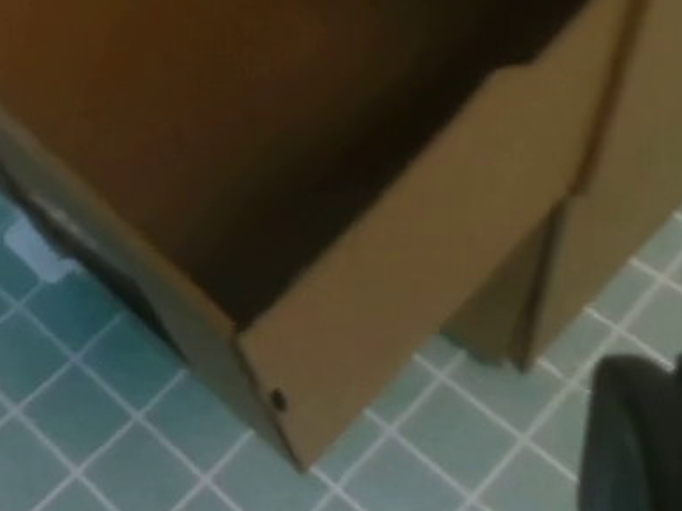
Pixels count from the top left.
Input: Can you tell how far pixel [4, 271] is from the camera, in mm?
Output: approx. 574 millimeters
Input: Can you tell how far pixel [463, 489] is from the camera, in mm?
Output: approx. 507 millimeters
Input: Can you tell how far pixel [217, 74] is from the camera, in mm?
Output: approx. 513 millimeters
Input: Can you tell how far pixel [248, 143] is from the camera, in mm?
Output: approx. 494 millimeters
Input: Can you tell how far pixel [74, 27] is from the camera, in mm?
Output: approx. 535 millimeters
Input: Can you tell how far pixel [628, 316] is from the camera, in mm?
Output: approx. 563 millimeters
